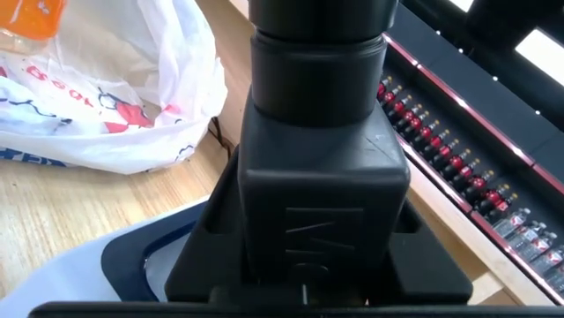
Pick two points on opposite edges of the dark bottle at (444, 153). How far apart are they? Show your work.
True size: about 22.1 cm
Edge pixels: (434, 167), (456, 138)
Size in the image = sqrt((456 - 434)^2 + (167 - 138)^2) = 36 px
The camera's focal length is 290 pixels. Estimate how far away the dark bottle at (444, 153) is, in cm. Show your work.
Distance = focal length * true size / size in the image = 290 * 22.1 / 36 = 178.0 cm
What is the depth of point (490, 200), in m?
1.580
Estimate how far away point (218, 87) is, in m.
0.313
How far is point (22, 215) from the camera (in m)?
0.145
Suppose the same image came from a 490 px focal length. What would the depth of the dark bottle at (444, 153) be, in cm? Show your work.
Distance = focal length * true size / size in the image = 490 * 22.1 / 36 = 300.8 cm
